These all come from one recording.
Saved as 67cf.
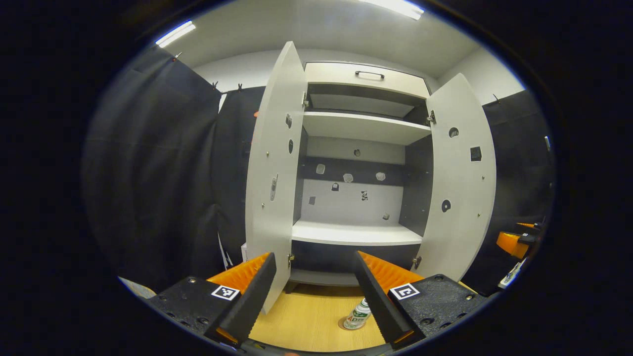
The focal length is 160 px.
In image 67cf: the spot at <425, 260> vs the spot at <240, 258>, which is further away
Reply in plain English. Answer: The spot at <240, 258>, it's more distant.
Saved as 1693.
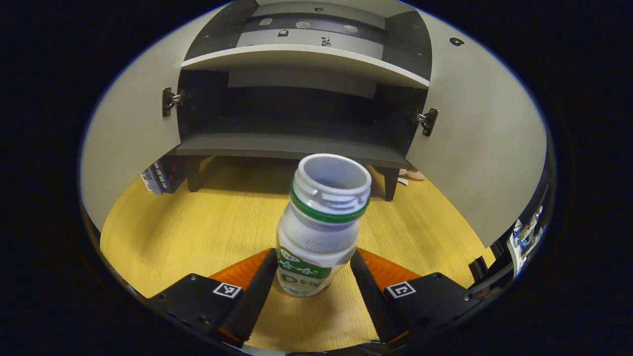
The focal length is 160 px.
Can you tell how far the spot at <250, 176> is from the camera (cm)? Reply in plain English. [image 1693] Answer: 36 centimetres or so.
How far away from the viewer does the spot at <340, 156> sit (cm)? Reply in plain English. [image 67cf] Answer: It's roughly 74 centimetres from the lens.
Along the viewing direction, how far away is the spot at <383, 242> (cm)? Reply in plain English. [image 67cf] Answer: Looks like 44 centimetres.
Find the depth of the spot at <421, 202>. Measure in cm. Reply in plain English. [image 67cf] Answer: Around 50 centimetres.
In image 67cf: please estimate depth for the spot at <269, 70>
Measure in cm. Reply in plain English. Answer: Depth: 104 centimetres.
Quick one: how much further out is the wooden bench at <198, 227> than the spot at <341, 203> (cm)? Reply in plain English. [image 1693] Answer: 15 centimetres.
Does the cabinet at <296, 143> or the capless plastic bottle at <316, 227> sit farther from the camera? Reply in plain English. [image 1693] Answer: It's the cabinet.
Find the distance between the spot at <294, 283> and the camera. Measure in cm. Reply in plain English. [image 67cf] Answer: Its depth is about 48 centimetres.
